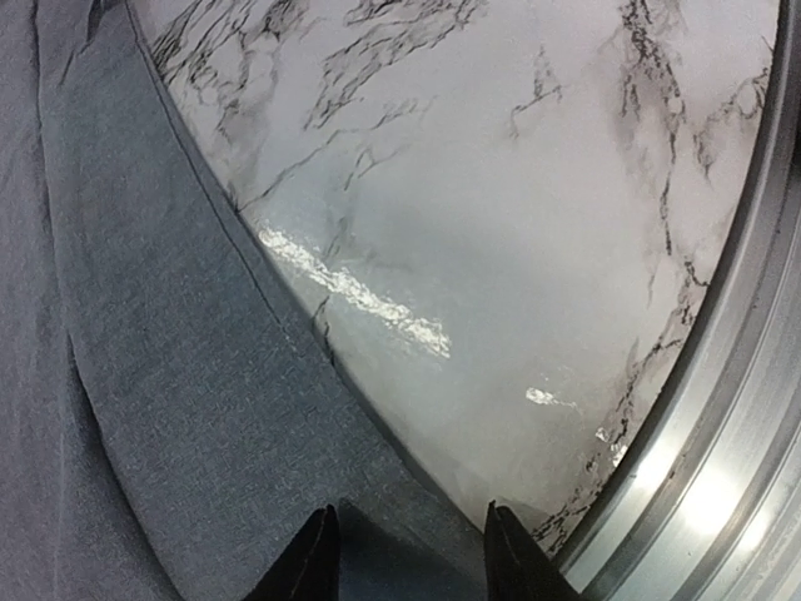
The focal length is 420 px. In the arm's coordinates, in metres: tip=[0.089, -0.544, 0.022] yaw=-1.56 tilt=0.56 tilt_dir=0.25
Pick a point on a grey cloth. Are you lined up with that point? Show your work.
Grey cloth: at (179, 420)
Where the gripper would land: (415, 521)
Offset right in the picture: about -0.071 m
Offset up in the picture: about 0.023 m
Picture right, in the arm's axes = (cos(yaw), sin(yaw)) = (cos(-1.56), sin(-1.56)) = (0.011, -1.000)
Picture up, in the arm's axes = (-sin(yaw), cos(yaw)) = (1.000, 0.011)
Move = offset right * picture right + offset up * picture up = -0.071 * (0.011, -1.000) + 0.023 * (1.000, 0.011) = (0.022, 0.071) m
Goal = tip + move = (0.089, -0.544) + (0.022, 0.071) = (0.111, -0.473) m
Distance to move = sqrt(0.022^2 + 0.071^2) = 0.074 m
Lined up (within 0.02 m)? 0.074 >= 0.02, so no
